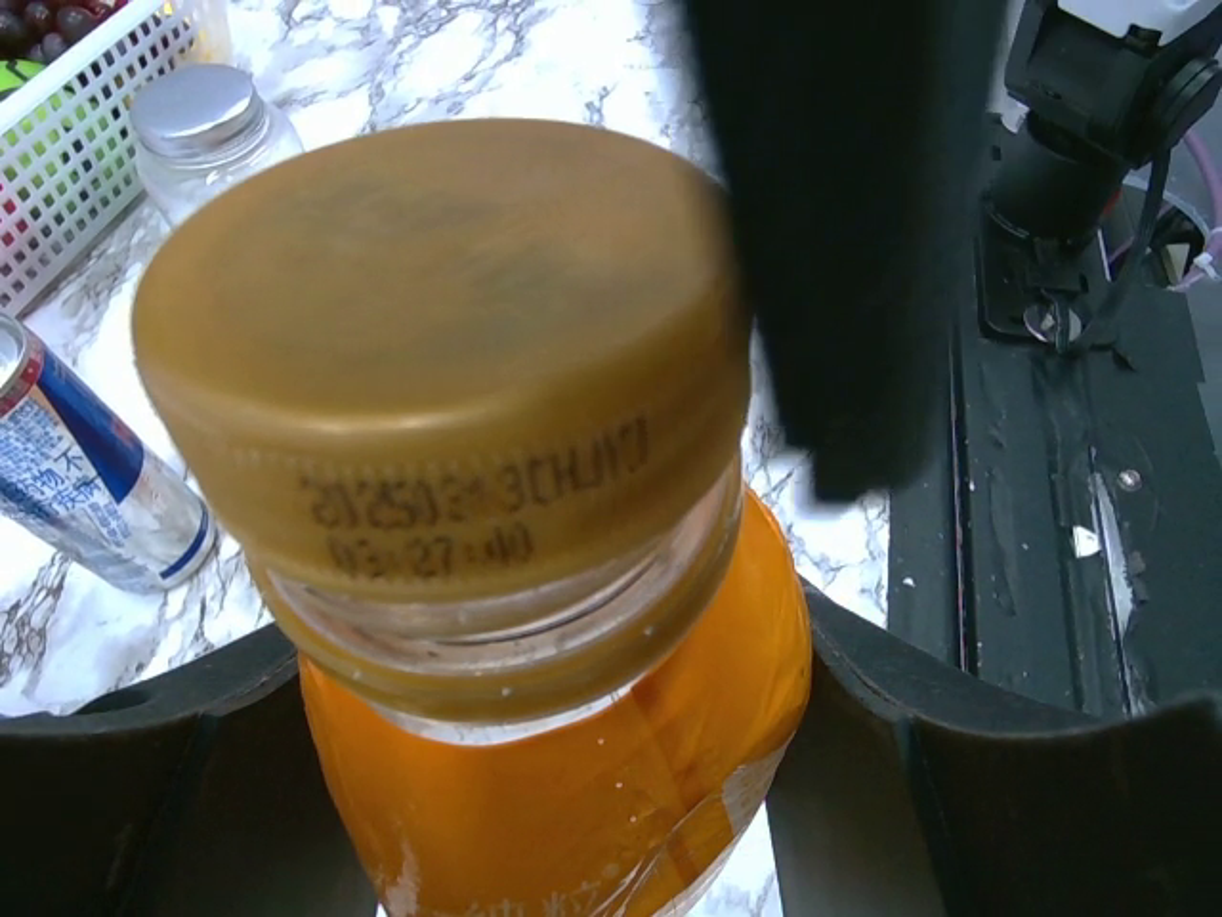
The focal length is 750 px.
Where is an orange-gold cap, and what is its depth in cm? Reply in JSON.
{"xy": [443, 352], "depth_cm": 4.2}
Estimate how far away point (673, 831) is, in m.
0.069
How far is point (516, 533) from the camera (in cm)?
4.3
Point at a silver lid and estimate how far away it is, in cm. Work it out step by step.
Location: (201, 106)
Edge pixels: (138, 139), (251, 82)
Size in the image = sqrt((251 - 138)^2 + (139 - 82)^2) = 127 px
Physical size ≈ 5.2 cm
Distance from the camera = focal length * physical size / size in the image = 750 * 5.2 / 127 = 30.7 cm
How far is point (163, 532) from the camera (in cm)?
31.6
